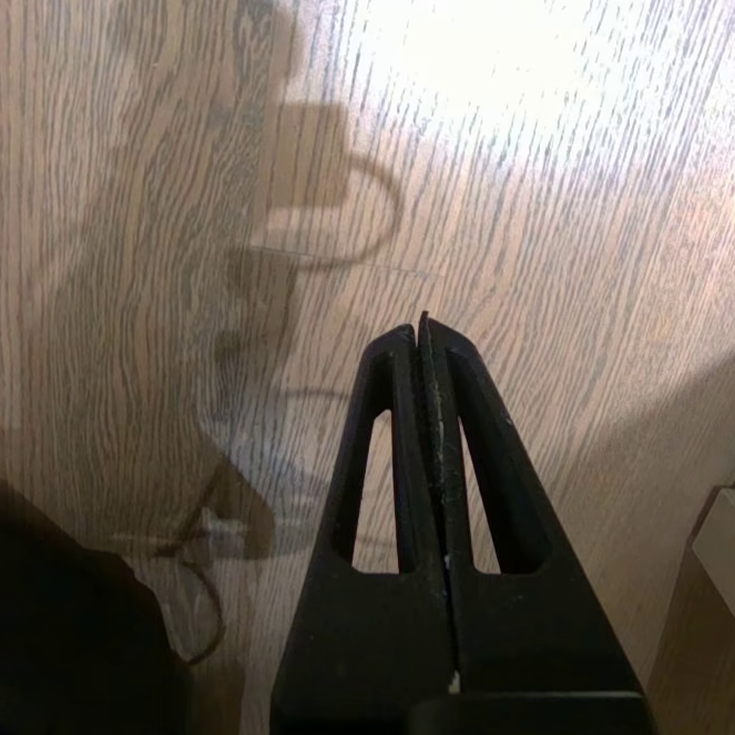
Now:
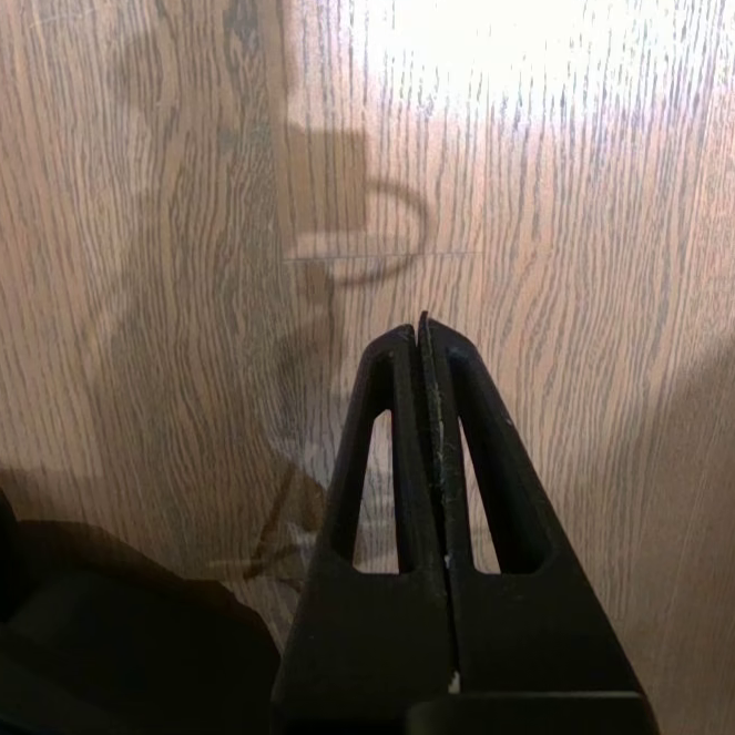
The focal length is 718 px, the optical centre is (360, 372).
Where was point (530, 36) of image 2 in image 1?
[530, 82]
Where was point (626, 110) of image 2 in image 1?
[604, 171]
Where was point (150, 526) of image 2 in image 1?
[59, 487]
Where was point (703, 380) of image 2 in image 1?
[623, 436]
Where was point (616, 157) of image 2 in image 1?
[586, 214]
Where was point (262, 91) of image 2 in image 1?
[263, 76]
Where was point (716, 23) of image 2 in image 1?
[698, 110]
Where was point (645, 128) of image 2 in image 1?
[617, 191]
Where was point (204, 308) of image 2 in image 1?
[160, 278]
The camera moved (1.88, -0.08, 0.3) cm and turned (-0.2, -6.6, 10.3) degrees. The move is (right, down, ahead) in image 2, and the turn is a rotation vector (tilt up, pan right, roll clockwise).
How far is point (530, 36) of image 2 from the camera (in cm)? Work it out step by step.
In image 1: (530, 82)
Lens distortion: small
With the camera's turn undone = (530, 82) rotated by (0.2, 6.6, -10.3) degrees = (562, 36)
Disparity in x = 562 - 530 = 32 px
Pixels from centre = 562 - 360 = 202 px
Depth = (focal length * move right - pixels from centre * move ahead) / disparity = (718 * 1.88 - 202 * 0.3) / 32 = (1349.84 - 60.6) / 32 = 1289.24 / 32 = 40.3 cm
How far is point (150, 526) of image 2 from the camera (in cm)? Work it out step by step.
In image 1: (59, 487)
Lens distortion: small
With the camera's turn undone = (59, 487) rotated by (0.2, 6.6, -10.3) degrees = (176, 523)
Disparity in x = 176 - 150 = 26 px
Pixels from centre = 176 - 360 = -184 px
Depth = (focal length * move right - pixels from centre * move ahead) / disparity = (718 * 1.88 - (-184) * 0.3) / 26 = (1349.84 - (-55.2)) / 26 = 1405.04 / 26 = 54.0 cm
